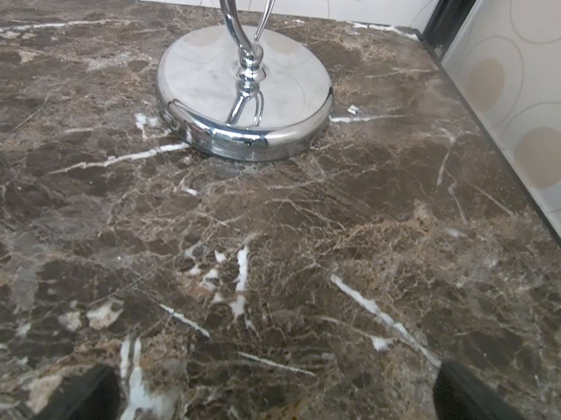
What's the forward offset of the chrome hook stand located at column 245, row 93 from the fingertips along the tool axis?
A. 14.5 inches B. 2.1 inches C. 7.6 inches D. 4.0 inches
C
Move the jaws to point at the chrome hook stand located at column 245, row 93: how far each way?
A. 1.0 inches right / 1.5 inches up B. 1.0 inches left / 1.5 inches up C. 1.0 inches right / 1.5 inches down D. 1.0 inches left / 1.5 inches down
B
